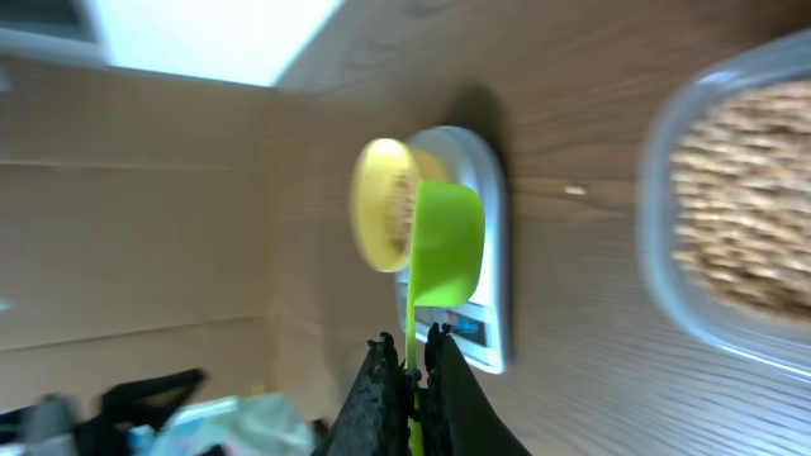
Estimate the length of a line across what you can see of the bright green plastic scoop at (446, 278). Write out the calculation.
Physical size ≈ 2.0 cm
Opposite edges: (410, 274), (476, 282)
Size in the image = √((476 - 410)² + (282 - 274)²) = 66 px
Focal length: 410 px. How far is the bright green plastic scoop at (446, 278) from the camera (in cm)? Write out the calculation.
Distance from the camera = focal length · physical size / size in the image = 410 · 2.0 / 66 = 12.4 cm
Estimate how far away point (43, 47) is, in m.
0.818
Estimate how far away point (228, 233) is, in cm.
104.2
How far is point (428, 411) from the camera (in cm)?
7.6
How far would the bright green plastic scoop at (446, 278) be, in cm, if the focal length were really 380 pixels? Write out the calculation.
Distance from the camera = focal length · physical size / size in the image = 380 · 2.0 / 66 = 11.5 cm
